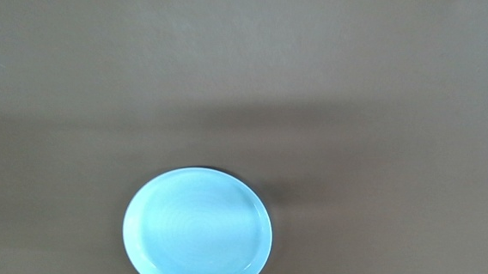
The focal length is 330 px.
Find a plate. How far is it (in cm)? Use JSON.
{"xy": [197, 234], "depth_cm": 43.5}
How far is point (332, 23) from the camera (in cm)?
36.5
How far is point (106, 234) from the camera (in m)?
0.430
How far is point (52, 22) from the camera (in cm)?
35.0
